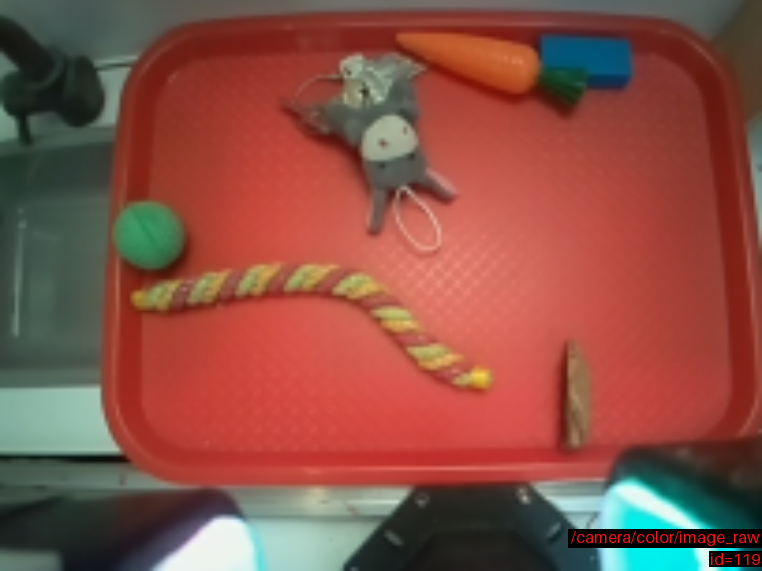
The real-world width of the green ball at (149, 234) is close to 1.5 inches.
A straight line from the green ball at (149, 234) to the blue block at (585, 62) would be 11.5 inches long.
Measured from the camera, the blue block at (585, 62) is 11.8 inches away.
